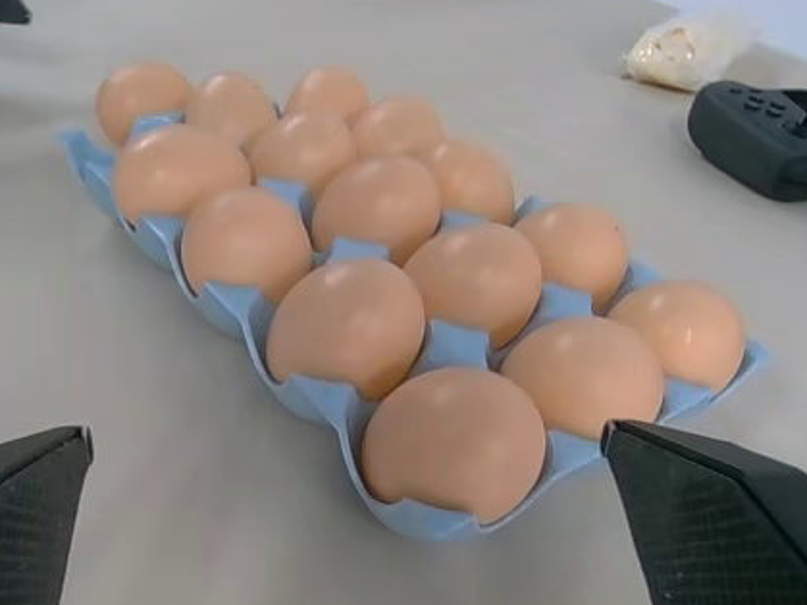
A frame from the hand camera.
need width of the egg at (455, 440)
approximately 4.2 centimeters
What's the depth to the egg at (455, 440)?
approximately 17.6 centimeters
